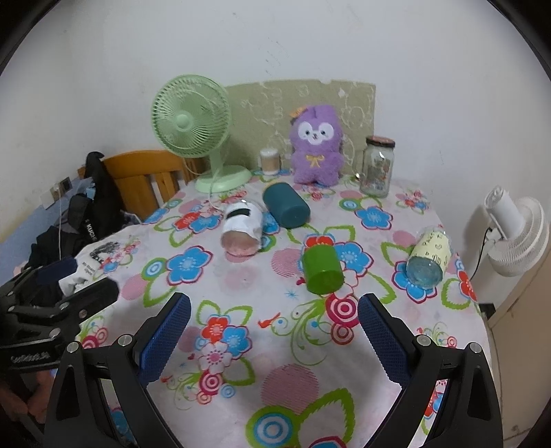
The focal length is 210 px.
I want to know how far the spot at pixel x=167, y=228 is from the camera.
437 millimeters
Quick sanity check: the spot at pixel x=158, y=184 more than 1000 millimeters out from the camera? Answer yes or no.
no
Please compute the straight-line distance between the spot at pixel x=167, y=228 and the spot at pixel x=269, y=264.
266 millimeters
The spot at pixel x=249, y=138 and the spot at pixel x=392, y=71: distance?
484 millimeters
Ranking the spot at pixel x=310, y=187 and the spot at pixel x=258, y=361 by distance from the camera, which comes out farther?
the spot at pixel x=310, y=187
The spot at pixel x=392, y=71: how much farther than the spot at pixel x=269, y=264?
51 millimeters
